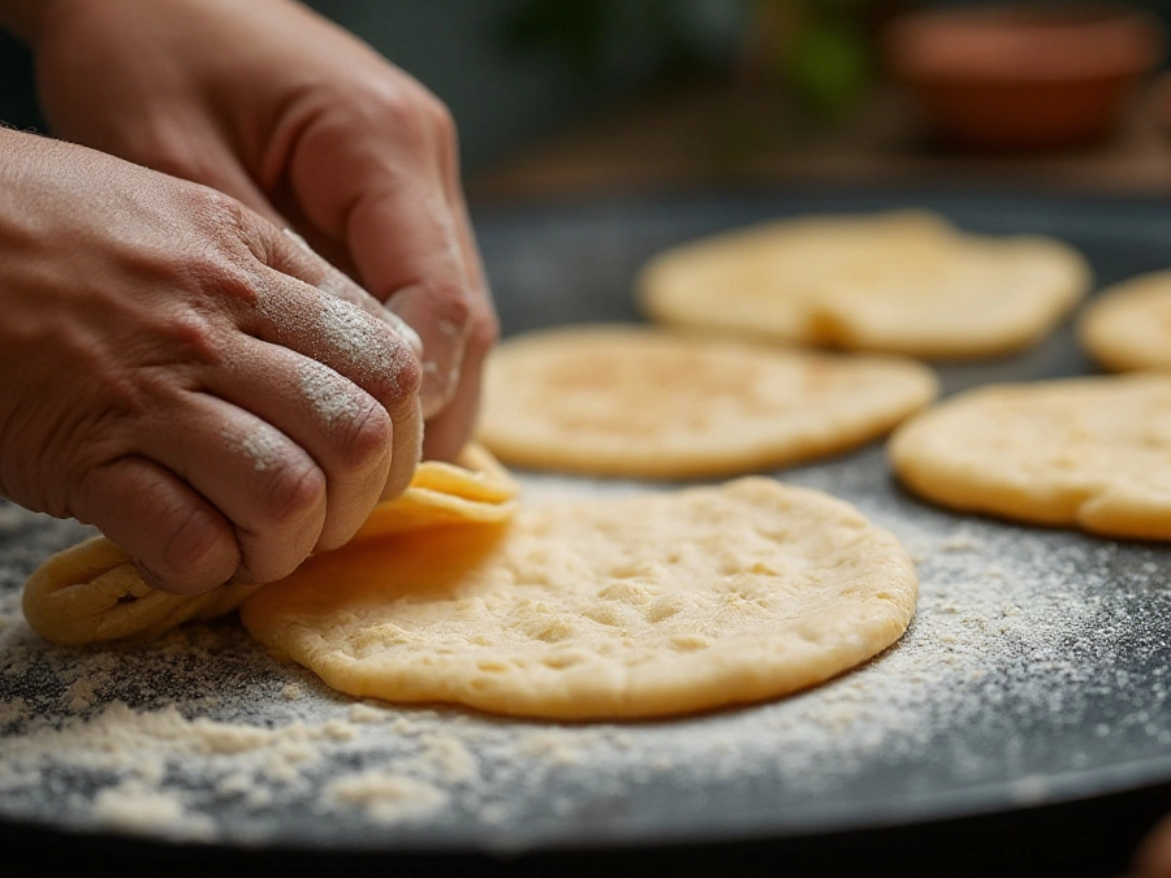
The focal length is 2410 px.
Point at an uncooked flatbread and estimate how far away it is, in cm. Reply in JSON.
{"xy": [603, 608], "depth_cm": 53.5}
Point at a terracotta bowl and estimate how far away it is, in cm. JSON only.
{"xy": [1023, 68], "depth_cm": 103.2}
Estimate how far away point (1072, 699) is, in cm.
49.8
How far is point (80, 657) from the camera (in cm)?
53.3
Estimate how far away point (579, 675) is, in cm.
49.7
